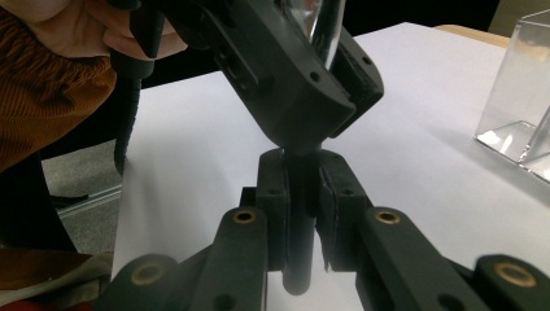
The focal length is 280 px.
How much larger is the depth of the surface at (391, 117) than that of the dark handle seen at (298, 258)? In cm, please. A rough figure will do. Answer in a sentence. From the viewpoint, the surface at (391, 117) is farther than the dark handle seen at (298, 258) by approximately 20 centimeters.
Give the 3D distance separating the dark handle seen at (298, 258) and the surface at (391, 117). In cm, please. A rough figure will do. Answer in a sentence. In the real scene, the dark handle seen at (298, 258) and the surface at (391, 117) are separated by 24 centimeters, point to point.
In terms of distance to the camera, which is greater: the surface at (452, 254) or the surface at (296, 274)? Answer in a sentence. Of the surface at (452, 254) and the surface at (296, 274), the one sitting further away is the surface at (452, 254).
I'd like to know which is nearer the camera: the surface at (468, 58) or the surface at (135, 231). Answer in a sentence. Of the surface at (468, 58) and the surface at (135, 231), nearest the camera position is the surface at (135, 231).
